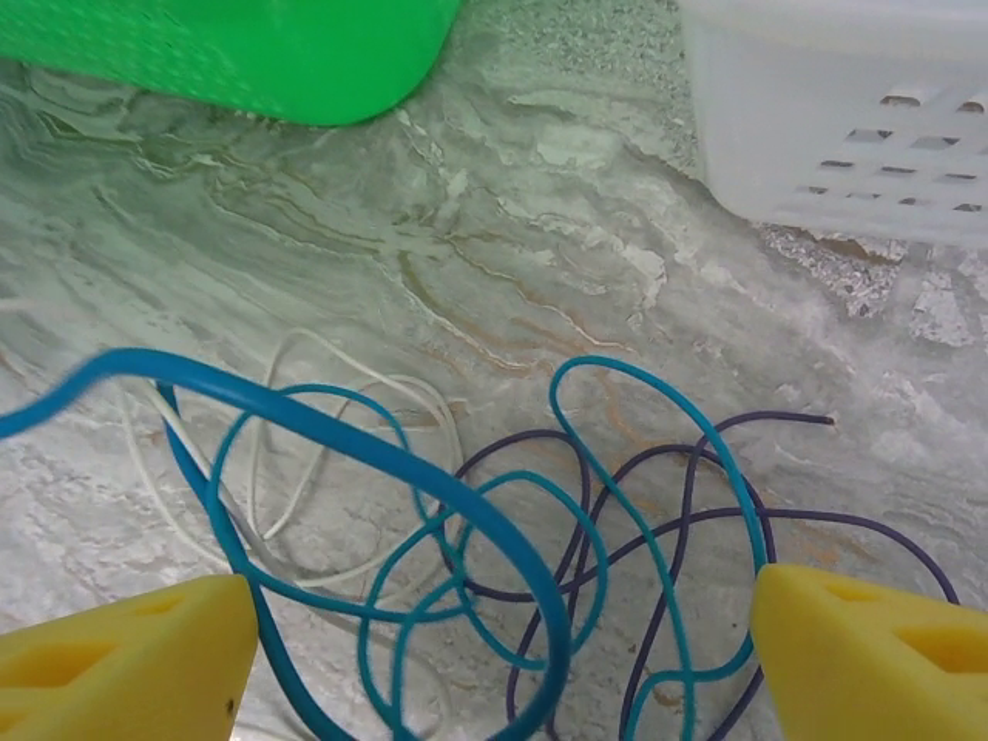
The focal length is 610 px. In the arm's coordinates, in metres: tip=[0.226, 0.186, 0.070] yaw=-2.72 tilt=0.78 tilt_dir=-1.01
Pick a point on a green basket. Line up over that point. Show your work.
Green basket: at (317, 62)
Going straight down, the gripper lands at: (534, 591)
Error right in the image ≈ -0.045 m
Error up in the image ≈ 0.125 m
Image right, in the arm's axes = (cos(yaw), sin(yaw)) = (cos(-2.72), sin(-2.72)) = (-0.912, -0.409)
Image up, in the arm's axes = (-sin(yaw), cos(yaw)) = (0.409, -0.912)
Move = error right × image right + error up × image up = -0.045 × (-0.912, -0.409) + 0.125 × (0.409, -0.912) = (0.092, -0.096) m
Target = tip + move = (0.226, 0.186) + (0.092, -0.096) = (0.318, 0.090) m
Length of the move = √(0.092² + (-0.096)²) = 0.133 m
Already lined up (within 0.02 m)? 0.133 ≥ 0.02, so no
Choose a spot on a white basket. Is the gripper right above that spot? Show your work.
White basket: at (842, 108)
Going straight down, the gripper lands at: (534, 591)
Error right in the image ≈ 0.058 m
Error up in the image ≈ 0.073 m
Image right, in the arm's axes = (cos(yaw), sin(yaw)) = (cos(-2.72), sin(-2.72)) = (-0.912, -0.409)
Image up, in the arm's axes = (-sin(yaw), cos(yaw)) = (0.409, -0.912)
Move = error right × image right + error up × image up = 0.058 × (-0.912, -0.409) + 0.073 × (0.409, -0.912) = (-0.023, -0.090) m
Target = tip + move = (0.226, 0.186) + (-0.023, -0.090) = (0.203, 0.096) m
Length of the move = √((-0.023)² + (-0.090)²) = 0.093 m
Lined up (within 0.02 m)? 0.093 ≥ 0.02, so no
